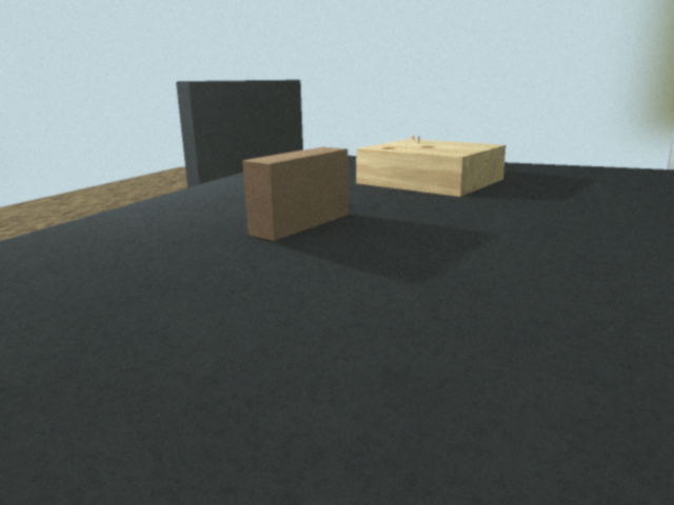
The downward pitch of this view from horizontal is 18°.
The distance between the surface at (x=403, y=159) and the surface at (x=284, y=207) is 29.3 centimetres.
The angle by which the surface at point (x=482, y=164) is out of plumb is 0°.
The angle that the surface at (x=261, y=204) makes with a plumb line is 0°.
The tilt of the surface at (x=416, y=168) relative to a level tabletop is 90°.
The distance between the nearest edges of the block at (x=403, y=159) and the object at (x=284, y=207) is 17.6 centimetres.
